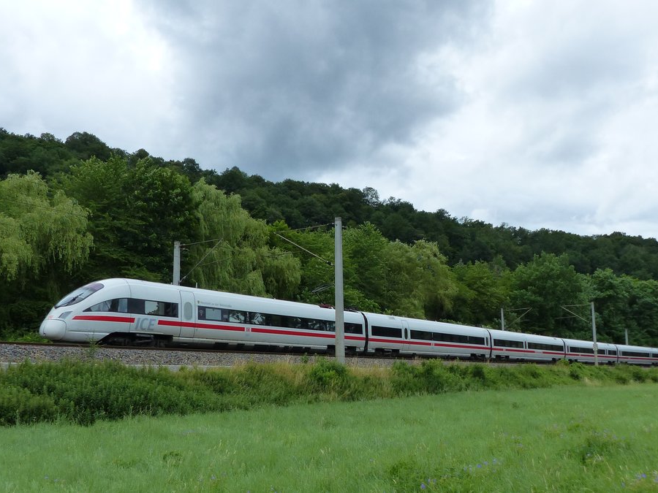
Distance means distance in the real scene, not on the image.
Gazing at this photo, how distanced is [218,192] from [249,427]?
3397 cm

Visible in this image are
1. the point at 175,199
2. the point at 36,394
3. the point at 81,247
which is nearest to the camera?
the point at 36,394

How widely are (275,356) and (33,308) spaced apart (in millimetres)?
19889

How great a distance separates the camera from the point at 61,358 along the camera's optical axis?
1689 cm

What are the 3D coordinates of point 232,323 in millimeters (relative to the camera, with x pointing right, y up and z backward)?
(-4187, -3365, -25704)

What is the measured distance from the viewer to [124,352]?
61.0 ft

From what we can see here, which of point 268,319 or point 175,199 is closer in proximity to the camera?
point 268,319

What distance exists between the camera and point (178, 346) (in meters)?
24.9

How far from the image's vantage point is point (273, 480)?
6.55m

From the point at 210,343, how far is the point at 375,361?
7450 mm

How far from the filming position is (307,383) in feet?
64.9

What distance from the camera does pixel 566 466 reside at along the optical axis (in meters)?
6.41

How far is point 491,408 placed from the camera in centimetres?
1653

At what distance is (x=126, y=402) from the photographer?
46.4 ft

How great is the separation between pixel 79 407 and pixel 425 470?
32.1 feet

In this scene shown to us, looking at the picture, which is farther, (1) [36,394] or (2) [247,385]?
(2) [247,385]

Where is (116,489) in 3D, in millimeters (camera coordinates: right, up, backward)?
(-2211, -2540, -6230)

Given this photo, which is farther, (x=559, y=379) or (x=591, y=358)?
(x=591, y=358)

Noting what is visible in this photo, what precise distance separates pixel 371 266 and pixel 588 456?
174 ft

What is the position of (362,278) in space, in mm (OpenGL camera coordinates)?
(3446, -3246, -59128)

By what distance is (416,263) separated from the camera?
65658 millimetres

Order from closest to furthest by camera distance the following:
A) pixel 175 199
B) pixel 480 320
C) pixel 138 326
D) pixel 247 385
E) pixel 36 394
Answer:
pixel 36 394 → pixel 247 385 → pixel 138 326 → pixel 175 199 → pixel 480 320

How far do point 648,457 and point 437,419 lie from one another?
7.27 meters
